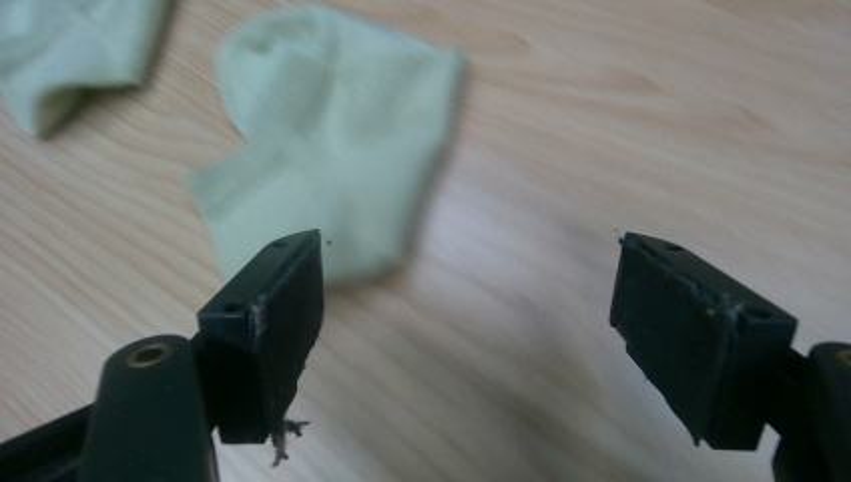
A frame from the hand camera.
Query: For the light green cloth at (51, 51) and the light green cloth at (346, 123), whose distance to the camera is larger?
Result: light green cloth at (51, 51)
